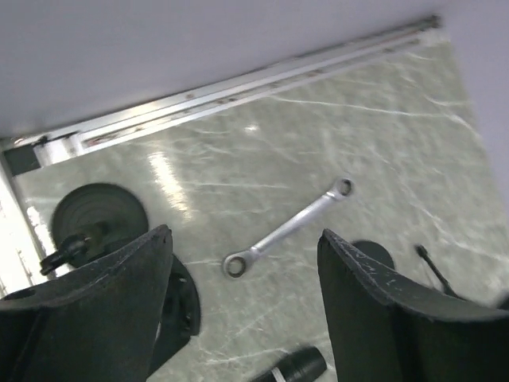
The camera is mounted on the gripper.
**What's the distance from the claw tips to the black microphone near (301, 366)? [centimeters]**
That's about 37.8cm.

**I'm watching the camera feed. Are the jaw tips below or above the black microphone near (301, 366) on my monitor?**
The jaw tips appear above the black microphone near (301, 366) in the shot.

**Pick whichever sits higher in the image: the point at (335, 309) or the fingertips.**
The fingertips are higher in the image.

